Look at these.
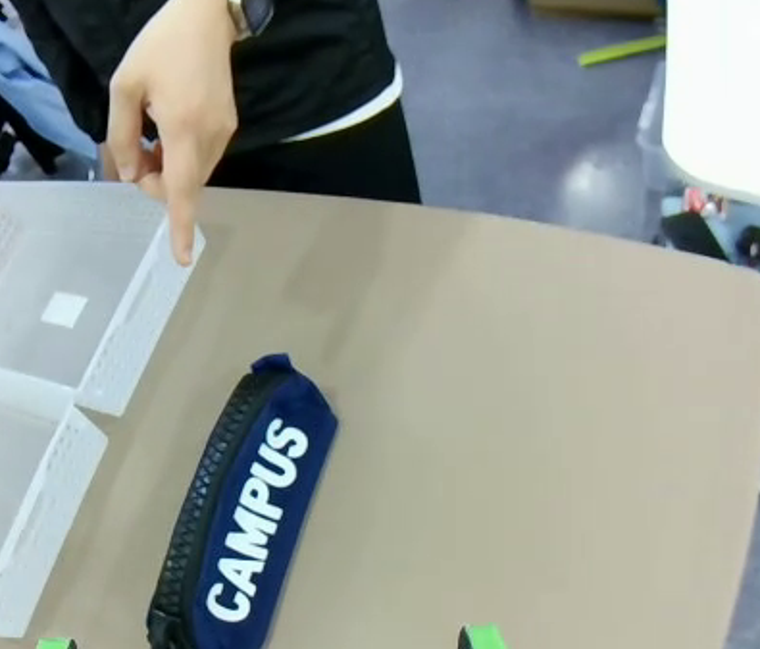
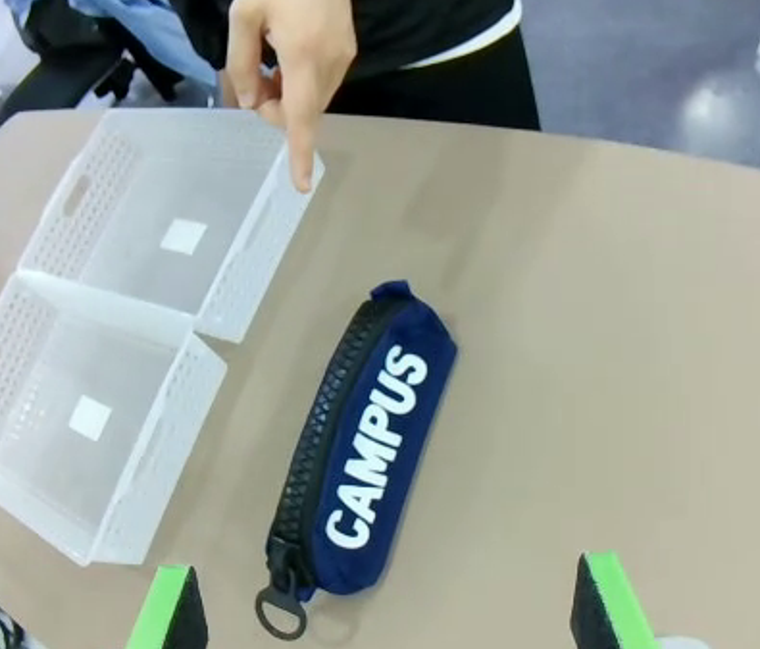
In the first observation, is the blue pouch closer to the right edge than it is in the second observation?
no

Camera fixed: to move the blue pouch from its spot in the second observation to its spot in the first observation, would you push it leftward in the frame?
yes

